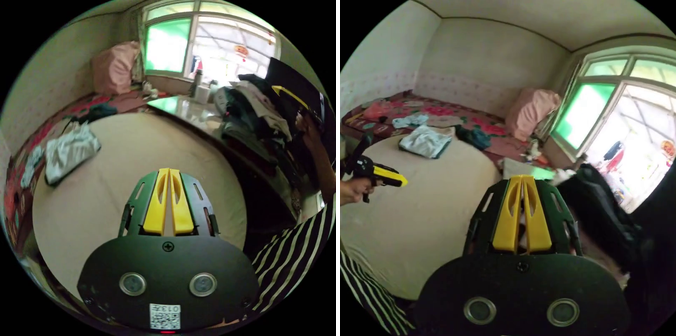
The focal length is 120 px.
The depth of the floral bed @ (445, 119) is 4.5 feet.
The range from the camera to the spot at (624, 154) is 8.1 feet.
In the comparison between the spot at (420, 164) and the spot at (484, 106), the closer to the camera is the spot at (420, 164).
The z-distance from the camera to the spot at (552, 111) is 5.2 feet.
From where the picture was taken, the spot at (549, 106) is about 5.0 feet away.
